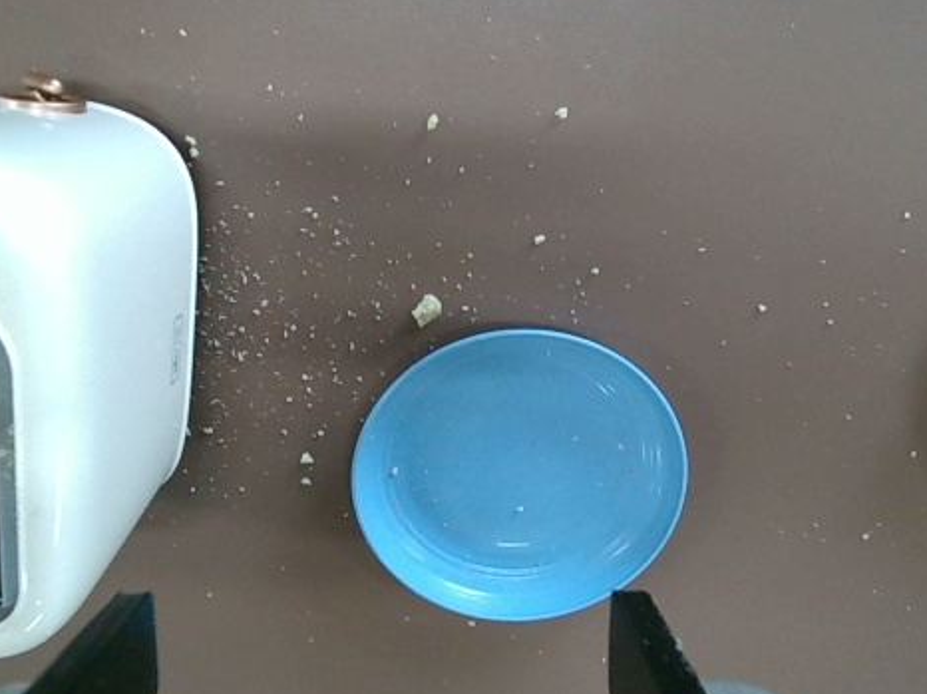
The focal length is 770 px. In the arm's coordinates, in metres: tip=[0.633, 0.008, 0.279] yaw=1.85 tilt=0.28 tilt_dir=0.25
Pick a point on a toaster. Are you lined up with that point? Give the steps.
Toaster: pixel (10, 239)
Spot straight below the gripper: (418, 245)
Error right in the picture ≈ -0.137 m
Error up in the picture ≈ 0.050 m
Picture right, in the arm's axes = (cos(yaw), sin(yaw)) = (cos(1.85), sin(1.85)) = (-0.276, 0.961)
Picture up, in the arm's axes = (-sin(yaw), cos(yaw)) = (-0.961, -0.276)
Move = error right × picture right + error up × picture up = -0.137 × (-0.276, 0.961) + 0.050 × (-0.961, -0.276) = (-0.010, -0.145) m
Goal = tip + move = (0.633, 0.008) + (-0.010, -0.145) = (0.623, -0.137) m
Length of the move = √((-0.010)² + (-0.145)²) = 0.145 m
Lined up (within 0.02 m)? 0.145 ≥ 0.02, so no
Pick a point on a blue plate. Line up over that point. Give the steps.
Blue plate: pixel (522, 458)
Spot straight below the gripper: (418, 245)
Error right in the picture ≈ 0.061 m
Error up in the picture ≈ -0.133 m
Picture right, in the arm's axes = (cos(yaw), sin(yaw)) = (cos(1.85), sin(1.85)) = (-0.276, 0.961)
Picture up, in the arm's axes = (-sin(yaw), cos(yaw)) = (-0.961, -0.276)
Move = error right × picture right + error up × picture up = 0.061 × (-0.276, 0.961) + (-0.133) × (-0.961, -0.276) = (0.111, 0.095) m
Goal = tip + move = (0.633, 0.008) + (0.111, 0.095) = (0.744, 0.103) m
Length of the move = √(0.111² + 0.095²) = 0.146 m
Lined up before moving (within 0.02 m)? 0.146 ≥ 0.02, so no
